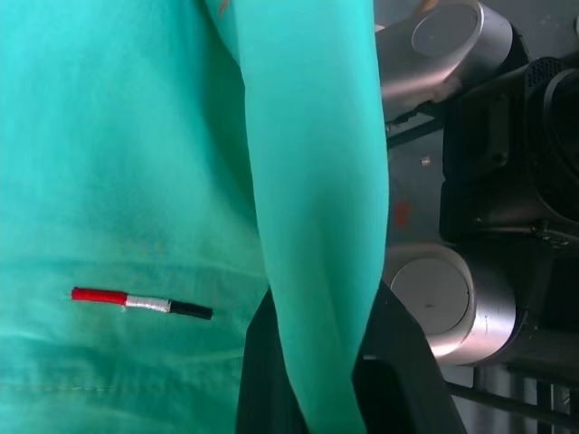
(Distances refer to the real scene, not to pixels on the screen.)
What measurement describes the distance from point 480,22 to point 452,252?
194mm

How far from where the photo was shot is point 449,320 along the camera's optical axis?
0.774 ft

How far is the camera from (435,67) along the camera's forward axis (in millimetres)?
306

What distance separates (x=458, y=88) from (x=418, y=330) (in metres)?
0.303

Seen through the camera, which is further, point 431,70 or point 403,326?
point 431,70

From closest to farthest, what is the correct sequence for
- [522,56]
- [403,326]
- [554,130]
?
[403,326] → [554,130] → [522,56]

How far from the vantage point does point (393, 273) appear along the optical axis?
0.887 ft

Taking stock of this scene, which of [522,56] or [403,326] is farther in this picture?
[522,56]

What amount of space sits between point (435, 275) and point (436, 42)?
0.203 meters

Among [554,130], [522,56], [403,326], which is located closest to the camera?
[403,326]

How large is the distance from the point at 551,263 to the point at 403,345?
9.80 inches

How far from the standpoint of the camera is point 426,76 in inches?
12.29

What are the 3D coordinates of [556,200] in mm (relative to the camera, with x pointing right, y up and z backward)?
(172, 12, -227)

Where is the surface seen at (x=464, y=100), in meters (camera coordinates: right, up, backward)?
(0.136, 0.092, -0.276)

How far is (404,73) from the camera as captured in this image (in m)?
0.321

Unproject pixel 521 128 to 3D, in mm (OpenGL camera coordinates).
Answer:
(156, 60, -237)

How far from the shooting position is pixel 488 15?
28.9 cm

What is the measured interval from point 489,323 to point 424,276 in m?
0.051

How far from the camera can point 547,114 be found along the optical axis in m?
0.225

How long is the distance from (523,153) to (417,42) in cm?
14.6

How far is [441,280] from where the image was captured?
0.244 metres

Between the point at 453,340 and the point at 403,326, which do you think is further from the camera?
the point at 453,340

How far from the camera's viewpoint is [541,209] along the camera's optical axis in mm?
231
